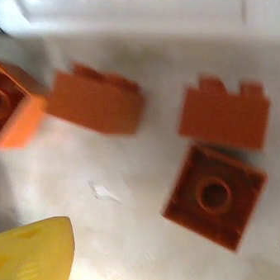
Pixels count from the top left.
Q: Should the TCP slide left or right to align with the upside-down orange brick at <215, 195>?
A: right
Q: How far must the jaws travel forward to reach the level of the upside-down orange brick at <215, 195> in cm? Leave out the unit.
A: 3.1
